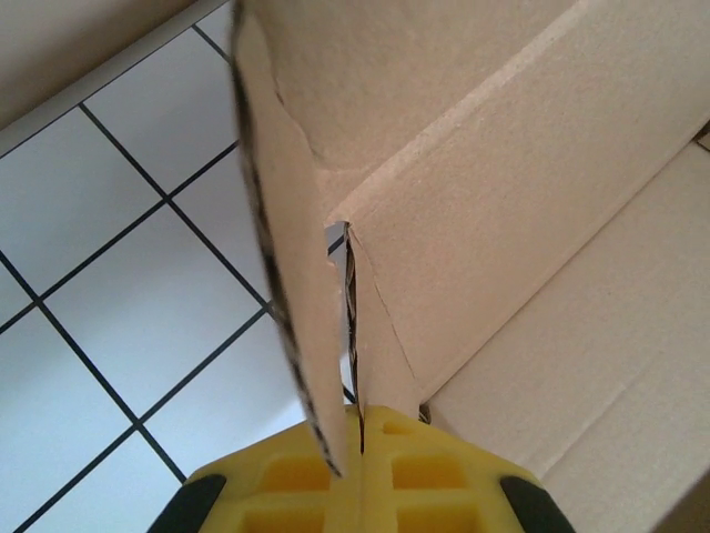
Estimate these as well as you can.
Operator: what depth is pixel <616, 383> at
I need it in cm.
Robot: I'd estimate 27.1 cm.
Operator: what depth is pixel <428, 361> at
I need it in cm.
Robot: I'd estimate 22.9 cm.
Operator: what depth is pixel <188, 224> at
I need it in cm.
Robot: I'd estimate 28.6 cm.
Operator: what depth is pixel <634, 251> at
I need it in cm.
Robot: I'd estimate 29.2 cm.
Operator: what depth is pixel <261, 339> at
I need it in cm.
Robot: I'd estimate 26.9 cm.
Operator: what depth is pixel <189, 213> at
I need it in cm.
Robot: I'd estimate 28.7 cm.
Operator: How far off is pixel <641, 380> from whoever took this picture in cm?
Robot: It's about 27.2 cm away.
